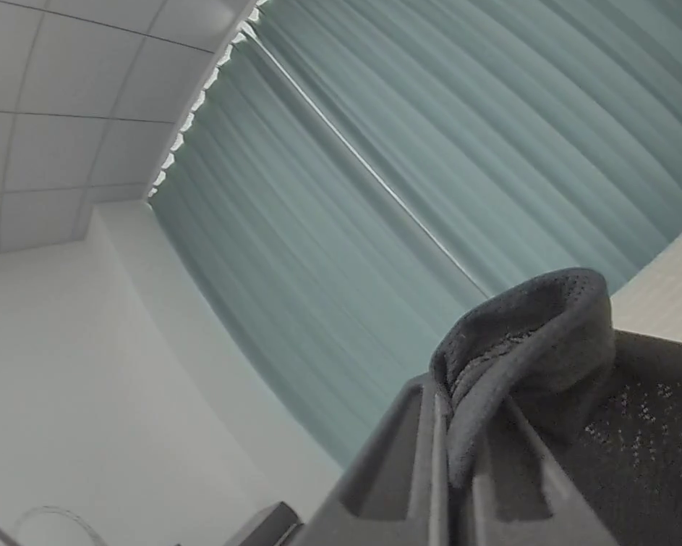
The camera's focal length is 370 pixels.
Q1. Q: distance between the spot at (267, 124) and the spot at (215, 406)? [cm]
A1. 175.6 centimetres

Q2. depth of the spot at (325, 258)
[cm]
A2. 219.2 centimetres

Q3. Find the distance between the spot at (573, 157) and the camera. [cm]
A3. 134.9 centimetres

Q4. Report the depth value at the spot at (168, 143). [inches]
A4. 106.3 inches

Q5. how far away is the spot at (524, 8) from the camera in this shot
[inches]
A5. 49.5 inches

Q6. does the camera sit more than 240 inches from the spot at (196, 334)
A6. nope

